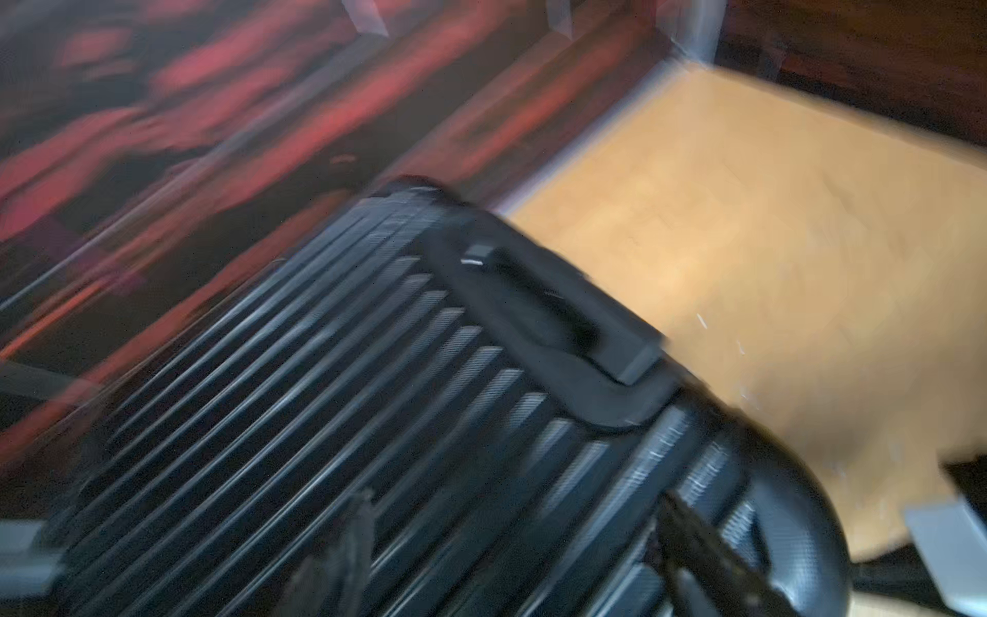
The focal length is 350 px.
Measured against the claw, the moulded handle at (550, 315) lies right.
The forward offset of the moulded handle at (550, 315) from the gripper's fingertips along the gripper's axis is 0.120 m.
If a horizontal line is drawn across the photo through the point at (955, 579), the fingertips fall above it.
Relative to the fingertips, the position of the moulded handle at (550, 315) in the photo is higher.
